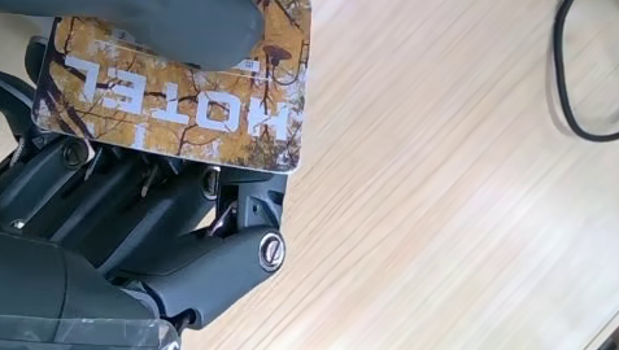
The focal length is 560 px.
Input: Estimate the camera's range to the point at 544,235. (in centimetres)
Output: 38.5 centimetres.
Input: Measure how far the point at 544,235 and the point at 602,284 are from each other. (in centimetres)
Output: 10.5 centimetres.
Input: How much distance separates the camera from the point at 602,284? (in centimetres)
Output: 45.3 centimetres.
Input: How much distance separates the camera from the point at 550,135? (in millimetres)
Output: 345 millimetres.
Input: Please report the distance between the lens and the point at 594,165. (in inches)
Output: 15.1 inches.
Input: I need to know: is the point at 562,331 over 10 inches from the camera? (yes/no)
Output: Yes.
